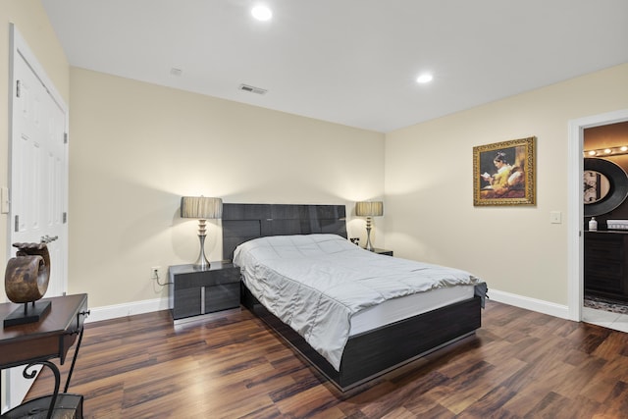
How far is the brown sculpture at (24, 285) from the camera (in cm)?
112.9
